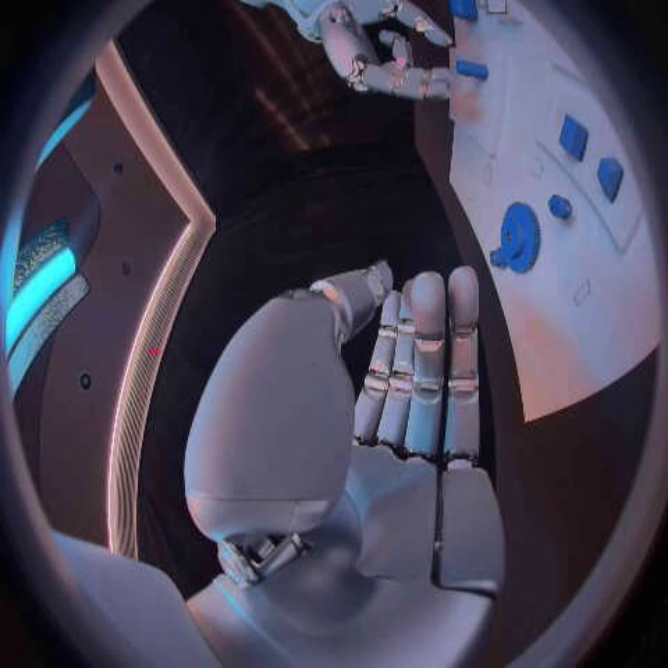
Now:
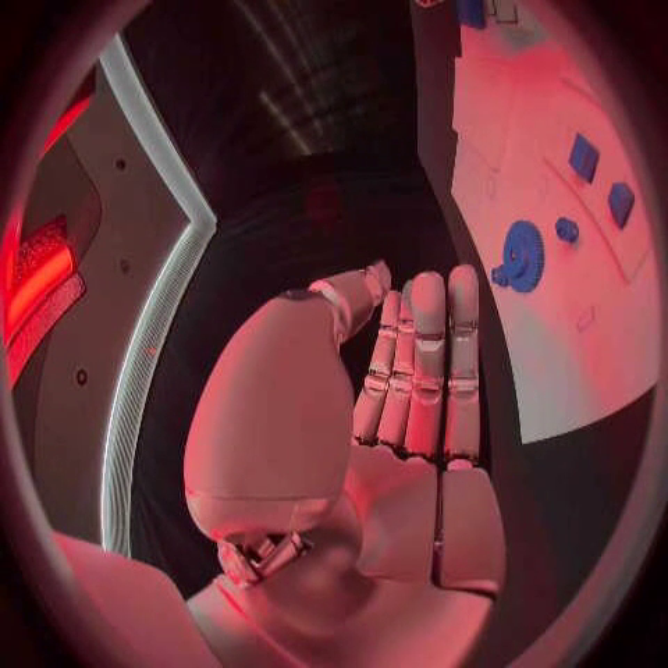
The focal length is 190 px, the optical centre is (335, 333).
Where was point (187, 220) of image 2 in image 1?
[186, 220]
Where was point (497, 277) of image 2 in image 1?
[496, 259]
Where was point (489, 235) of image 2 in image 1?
[487, 220]
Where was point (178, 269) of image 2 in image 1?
[179, 270]
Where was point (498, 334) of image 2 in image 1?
[499, 317]
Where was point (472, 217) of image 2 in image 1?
[470, 205]
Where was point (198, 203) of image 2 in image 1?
[197, 203]
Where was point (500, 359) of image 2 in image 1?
[501, 342]
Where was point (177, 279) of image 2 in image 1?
[178, 280]
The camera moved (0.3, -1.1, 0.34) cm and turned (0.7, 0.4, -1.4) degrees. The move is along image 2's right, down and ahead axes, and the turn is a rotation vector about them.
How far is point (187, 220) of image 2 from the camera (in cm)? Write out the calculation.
Match in image 1: (186, 220)
Lens distortion: too large to triangulate
Depth by eye ≈ 127.6 cm
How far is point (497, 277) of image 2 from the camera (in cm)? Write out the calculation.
Match in image 1: (496, 259)
Lens distortion: too large to triangulate
Depth by eye ≈ 17.1 cm
